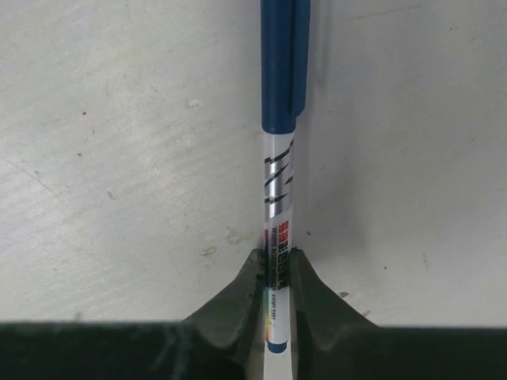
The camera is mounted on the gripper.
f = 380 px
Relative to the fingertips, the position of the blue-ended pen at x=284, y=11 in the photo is higher.
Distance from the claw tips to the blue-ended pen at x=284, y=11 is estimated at 86 mm.
